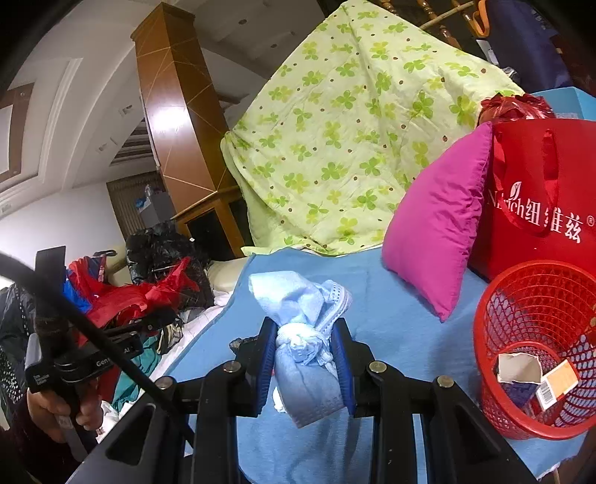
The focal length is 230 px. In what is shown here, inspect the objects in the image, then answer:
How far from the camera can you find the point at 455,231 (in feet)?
1.111

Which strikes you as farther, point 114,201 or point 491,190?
point 114,201

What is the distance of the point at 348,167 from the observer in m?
1.012

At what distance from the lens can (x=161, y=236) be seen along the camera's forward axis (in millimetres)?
1077

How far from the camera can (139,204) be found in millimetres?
3687

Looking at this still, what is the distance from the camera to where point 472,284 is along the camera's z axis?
1.330ft

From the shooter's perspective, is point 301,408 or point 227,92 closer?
point 301,408

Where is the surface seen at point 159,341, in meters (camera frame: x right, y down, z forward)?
(-0.480, 0.266, 0.635)

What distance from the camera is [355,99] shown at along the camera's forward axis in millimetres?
874

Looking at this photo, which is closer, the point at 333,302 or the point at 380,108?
the point at 333,302

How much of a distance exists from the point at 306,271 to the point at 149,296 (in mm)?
628

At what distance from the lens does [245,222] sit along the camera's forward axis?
1298mm

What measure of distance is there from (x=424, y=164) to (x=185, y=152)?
1193mm

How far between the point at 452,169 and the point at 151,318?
1.720 ft

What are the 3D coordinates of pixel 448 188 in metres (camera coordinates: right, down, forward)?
(0.278, -0.141, 0.352)

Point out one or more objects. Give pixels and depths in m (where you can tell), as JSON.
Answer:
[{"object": "red mesh basket", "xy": [536, 335]}, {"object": "knotted light-blue rag", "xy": [294, 294], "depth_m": 0.120}, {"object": "red scrap", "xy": [130, 298], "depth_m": 0.199}]

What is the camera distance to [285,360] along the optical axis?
10.5 centimetres

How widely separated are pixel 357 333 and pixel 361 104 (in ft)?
3.339
